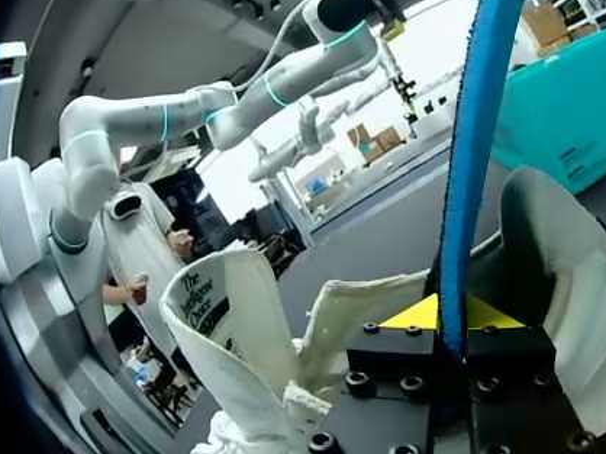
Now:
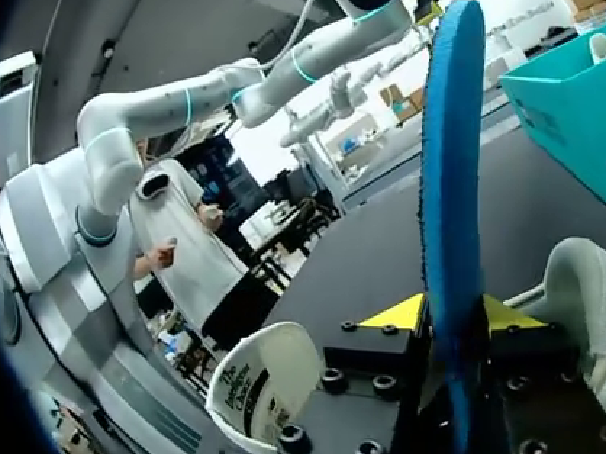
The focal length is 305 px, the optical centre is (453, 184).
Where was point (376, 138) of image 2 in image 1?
[343, 178]
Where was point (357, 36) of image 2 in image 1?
[327, 62]
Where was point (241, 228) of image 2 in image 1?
hidden
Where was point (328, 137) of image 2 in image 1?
[296, 175]
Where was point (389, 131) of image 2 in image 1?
[356, 171]
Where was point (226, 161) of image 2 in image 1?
[196, 196]
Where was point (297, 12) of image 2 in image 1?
[268, 47]
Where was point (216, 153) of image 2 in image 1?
[187, 186]
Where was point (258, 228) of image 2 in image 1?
hidden
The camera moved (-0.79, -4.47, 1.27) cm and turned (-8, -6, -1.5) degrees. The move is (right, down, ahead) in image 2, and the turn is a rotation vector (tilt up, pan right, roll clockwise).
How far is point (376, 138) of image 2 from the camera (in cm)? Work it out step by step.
In image 1: (343, 178)
Lens distortion: small
With the camera's turn undone = (343, 178) rotated by (8, 6, 1.5) degrees = (378, 133)
Parallax in y = 133 − 138 = -5 px, too small to triangulate
Estimated depth ≈ 422.7 cm
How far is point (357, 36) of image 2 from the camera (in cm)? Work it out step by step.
In image 1: (327, 62)
Lens distortion: too large to triangulate
Estimated depth ≈ 50.7 cm
